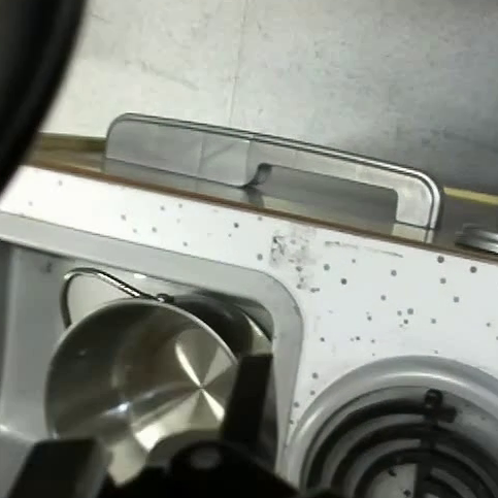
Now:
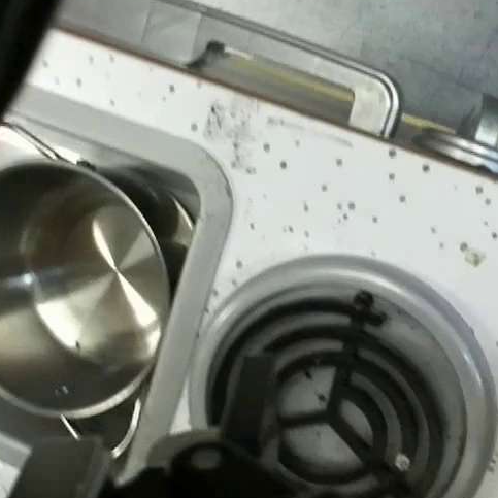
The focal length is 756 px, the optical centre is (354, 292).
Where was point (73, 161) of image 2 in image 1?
[154, 296]
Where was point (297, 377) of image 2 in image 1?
[382, 476]
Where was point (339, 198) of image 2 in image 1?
[398, 305]
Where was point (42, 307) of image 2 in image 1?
[139, 433]
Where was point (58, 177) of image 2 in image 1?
[140, 311]
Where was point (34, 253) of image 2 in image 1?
[126, 383]
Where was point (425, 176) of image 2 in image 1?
[473, 276]
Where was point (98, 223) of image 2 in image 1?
[180, 346]
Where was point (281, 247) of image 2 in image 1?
[352, 356]
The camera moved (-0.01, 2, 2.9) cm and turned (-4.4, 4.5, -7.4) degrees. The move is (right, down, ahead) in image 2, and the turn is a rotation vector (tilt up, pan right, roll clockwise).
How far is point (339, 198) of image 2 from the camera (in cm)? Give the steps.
Same point in image 1: (398, 305)
Lens distortion: small
Without the rotation = (398, 305) rotated by (4.4, -4.5, 7.4) degrees = (340, 249)
Disparity in y = 249 - 198 = 51 px
Pixels from centre = 249 - 292 = -43 px
Depth = (focal length * move down - pixels from centre * move ahead) / disparity = (756 * 2 - (-43) * 2.9) / 51 = (1512 - (-124.7)) / 51 = 1636.7 / 51 = 32.1 cm
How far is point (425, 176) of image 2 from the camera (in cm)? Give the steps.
Same point in image 1: (473, 276)
Lens distortion: small
Without the rotation = (473, 276) rotated by (4.4, -4.5, 7.4) degrees = (418, 230)
Disparity in y = 230 - 176 = 54 px
Pixels from centre = 230 - 292 = -62 px
Depth = (focal length * move down - pixels from centre * move ahead) / disparity = (756 * 2 - (-62) * 2.9) / 54 = (1512 - (-179.8)) / 54 = 1691.8 / 54 = 31.3 cm
